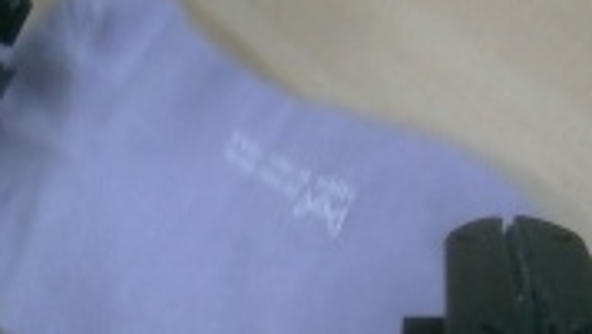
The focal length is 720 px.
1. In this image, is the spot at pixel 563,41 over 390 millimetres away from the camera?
no
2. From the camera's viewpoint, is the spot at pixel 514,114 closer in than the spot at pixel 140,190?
yes
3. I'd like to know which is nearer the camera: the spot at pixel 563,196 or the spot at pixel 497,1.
the spot at pixel 563,196
